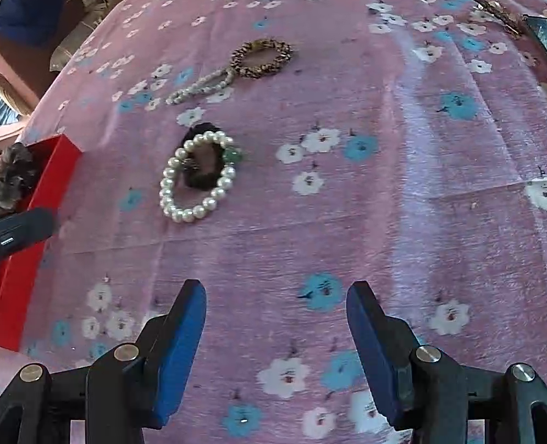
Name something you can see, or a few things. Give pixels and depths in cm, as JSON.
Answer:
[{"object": "dark hair clip", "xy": [498, 12], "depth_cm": 21.7}]

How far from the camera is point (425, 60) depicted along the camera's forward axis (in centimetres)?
22.8

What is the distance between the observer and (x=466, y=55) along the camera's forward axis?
0.711 feet

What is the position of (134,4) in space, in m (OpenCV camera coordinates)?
(-0.300, -0.460, 0.566)

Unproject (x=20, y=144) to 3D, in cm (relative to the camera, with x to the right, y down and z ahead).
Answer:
(-30.7, -8.9, 31.7)

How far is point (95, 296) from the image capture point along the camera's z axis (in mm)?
235

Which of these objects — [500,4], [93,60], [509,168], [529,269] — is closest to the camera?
[529,269]

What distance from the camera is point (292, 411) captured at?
0.512 feet

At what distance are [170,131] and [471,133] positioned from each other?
248mm

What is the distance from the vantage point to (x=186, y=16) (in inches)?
16.54

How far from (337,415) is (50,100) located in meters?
0.603

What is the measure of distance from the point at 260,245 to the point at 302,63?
0.170 m

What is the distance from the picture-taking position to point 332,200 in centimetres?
20.4

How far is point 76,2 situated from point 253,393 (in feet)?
7.302

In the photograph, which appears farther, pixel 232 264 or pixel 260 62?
pixel 260 62

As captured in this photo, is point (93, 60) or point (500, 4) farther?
point (93, 60)

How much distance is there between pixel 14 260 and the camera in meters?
0.250

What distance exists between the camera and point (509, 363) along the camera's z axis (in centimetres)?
12.7
